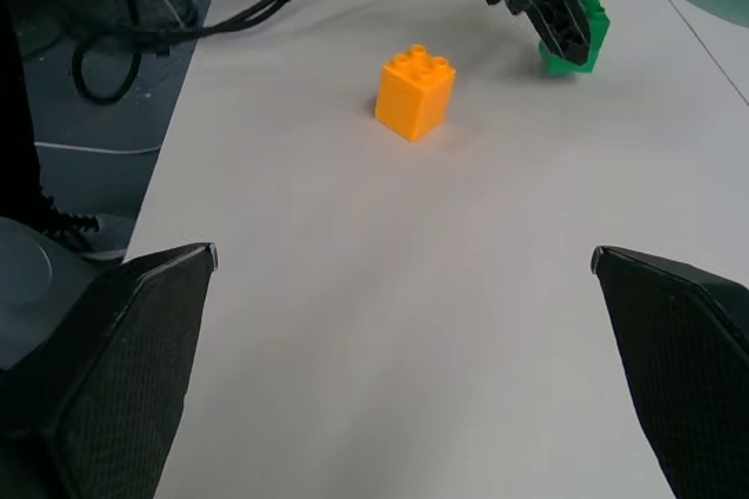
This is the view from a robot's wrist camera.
the yellow-orange cube at (417, 77) observed depth: 295 mm.
the yellow-orange cube at (417, 77) span across: 40 mm.
